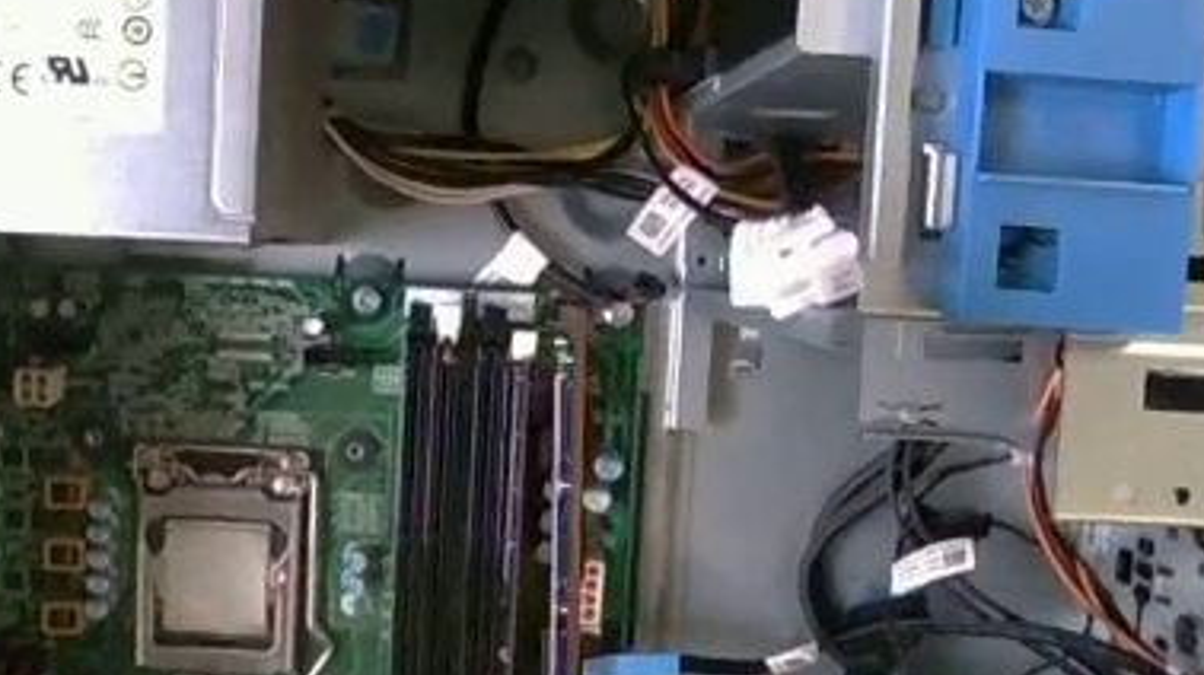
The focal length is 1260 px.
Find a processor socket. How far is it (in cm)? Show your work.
Position in the image: (227, 511)
Opposite edges: (138, 560), (310, 560)
Size in pixels = 310 − 138 = 172 px
Physical size ≈ 4.9 cm
Distance from the camera = focal length × physical size / size in pixels = 1260 × 4.9 / 172 = 35.9 cm
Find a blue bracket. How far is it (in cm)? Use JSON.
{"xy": [1062, 65], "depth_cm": 20.7}
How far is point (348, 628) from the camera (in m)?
0.369
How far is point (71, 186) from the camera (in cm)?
21.6
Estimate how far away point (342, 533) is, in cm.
36.7
